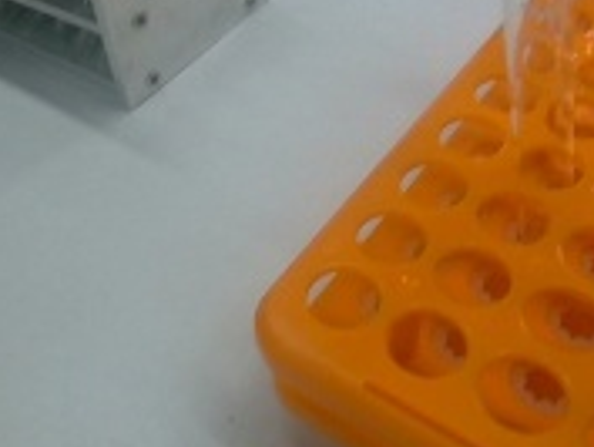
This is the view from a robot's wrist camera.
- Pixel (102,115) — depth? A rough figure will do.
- 31 cm
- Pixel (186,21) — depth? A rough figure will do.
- 32 cm
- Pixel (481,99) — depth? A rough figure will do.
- 23 cm
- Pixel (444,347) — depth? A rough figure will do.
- 18 cm
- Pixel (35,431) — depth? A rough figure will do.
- 22 cm
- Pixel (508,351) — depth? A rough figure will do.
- 17 cm
